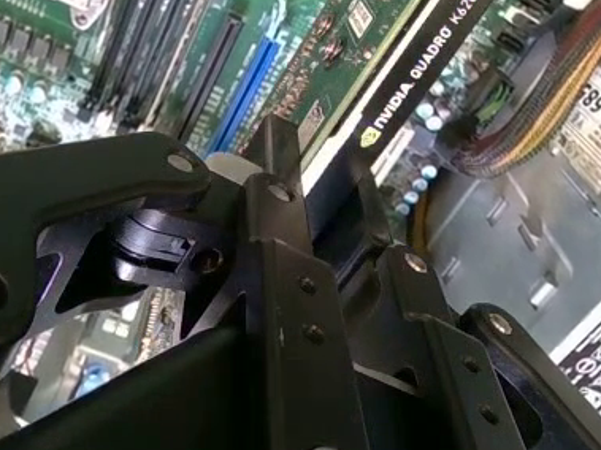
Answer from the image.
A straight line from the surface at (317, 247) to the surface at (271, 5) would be 0.192 m long.
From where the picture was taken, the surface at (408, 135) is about 0.322 m away.
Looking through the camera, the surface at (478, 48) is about 0.314 m away.
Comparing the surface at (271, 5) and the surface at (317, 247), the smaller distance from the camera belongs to the surface at (317, 247).
